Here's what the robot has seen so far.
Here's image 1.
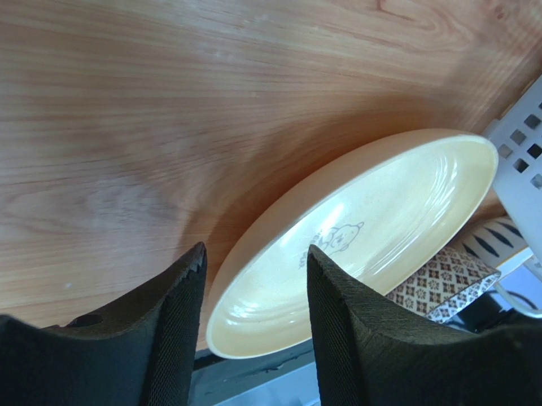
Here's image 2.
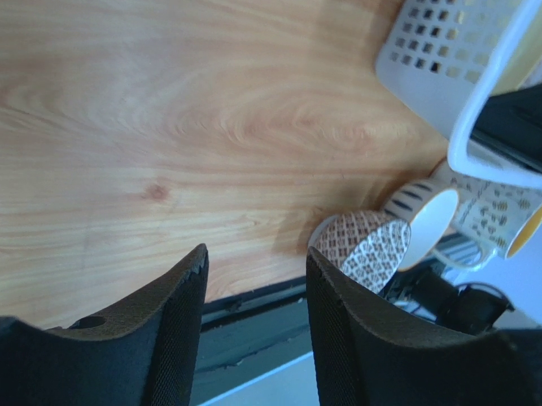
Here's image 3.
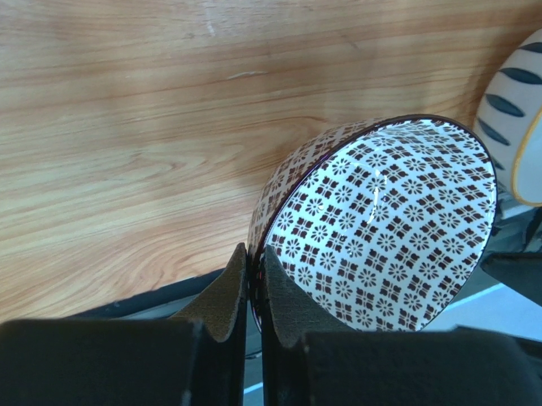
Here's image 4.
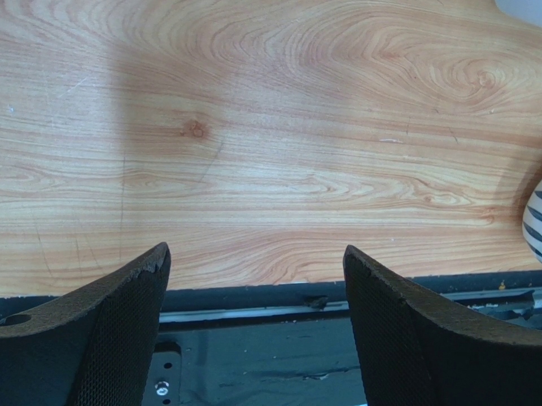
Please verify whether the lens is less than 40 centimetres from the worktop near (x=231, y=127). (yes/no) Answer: yes
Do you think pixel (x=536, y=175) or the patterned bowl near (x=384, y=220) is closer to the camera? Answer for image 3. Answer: The patterned bowl near (x=384, y=220) is nearer.
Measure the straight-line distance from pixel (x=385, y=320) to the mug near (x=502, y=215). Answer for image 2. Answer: It's about 40.6 centimetres.
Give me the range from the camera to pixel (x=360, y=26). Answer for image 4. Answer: 21.7 centimetres, roughly.
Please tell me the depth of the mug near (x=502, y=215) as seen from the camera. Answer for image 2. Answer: The mug near (x=502, y=215) sits about 41.2 centimetres away.
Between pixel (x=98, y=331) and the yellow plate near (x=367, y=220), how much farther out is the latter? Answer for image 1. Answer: About 16.2 centimetres further away.
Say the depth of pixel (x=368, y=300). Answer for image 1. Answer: The camera is 9.2 centimetres from pixel (x=368, y=300).
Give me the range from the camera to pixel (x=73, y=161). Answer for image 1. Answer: 11.1 centimetres, roughly.
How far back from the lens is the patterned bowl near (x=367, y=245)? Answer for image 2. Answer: Somewhere near 31.7 centimetres.
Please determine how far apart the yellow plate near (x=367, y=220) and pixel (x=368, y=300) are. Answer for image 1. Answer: roughly 13.9 centimetres
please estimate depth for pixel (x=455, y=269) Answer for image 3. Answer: It's about 17.3 centimetres away.
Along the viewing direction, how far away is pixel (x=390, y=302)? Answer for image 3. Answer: Close to 18.1 centimetres.
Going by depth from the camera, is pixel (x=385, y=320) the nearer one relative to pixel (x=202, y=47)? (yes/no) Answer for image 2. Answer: yes
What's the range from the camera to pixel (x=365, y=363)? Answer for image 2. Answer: The depth is 6.2 centimetres.
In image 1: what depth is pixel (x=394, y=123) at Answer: Somewhere near 18.3 centimetres.
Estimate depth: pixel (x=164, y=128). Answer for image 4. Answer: That's 20.9 centimetres.
